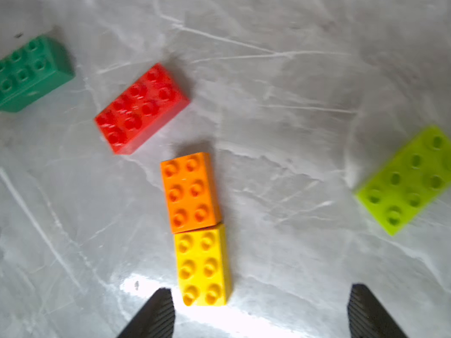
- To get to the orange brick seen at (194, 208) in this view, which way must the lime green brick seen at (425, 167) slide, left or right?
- Left.
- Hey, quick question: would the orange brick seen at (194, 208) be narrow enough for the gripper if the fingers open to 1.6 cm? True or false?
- False.
